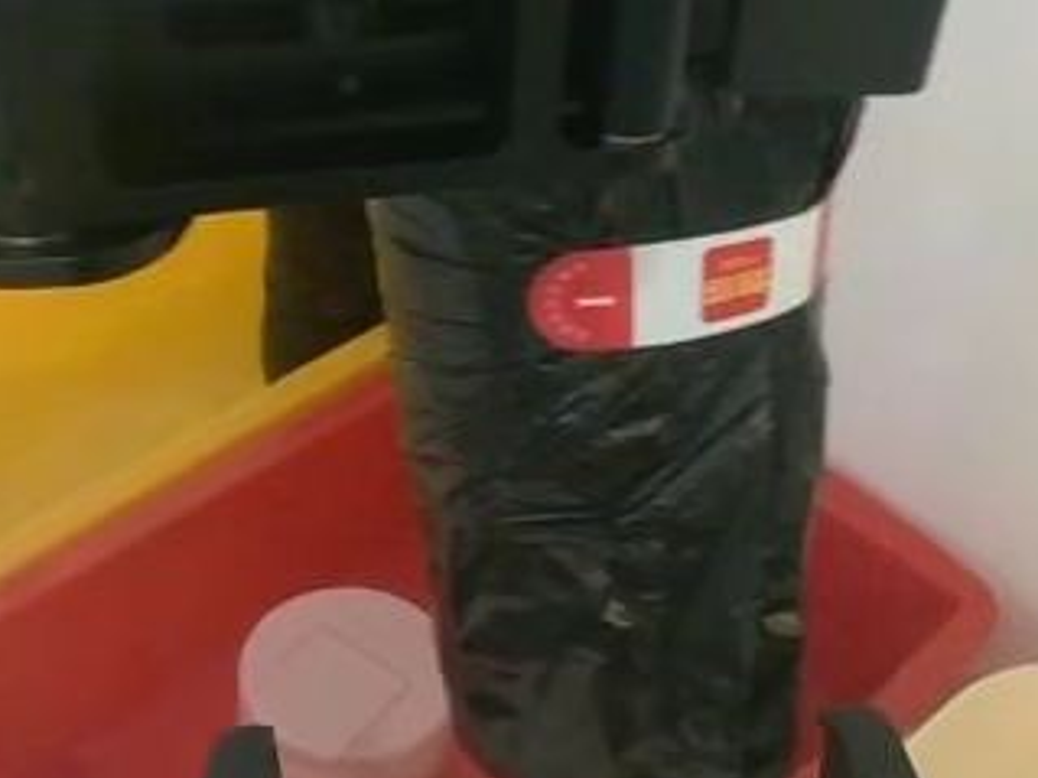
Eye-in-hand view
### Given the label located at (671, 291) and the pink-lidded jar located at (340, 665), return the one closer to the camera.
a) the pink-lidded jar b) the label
b)

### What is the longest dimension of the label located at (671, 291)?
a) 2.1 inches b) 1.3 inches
b)

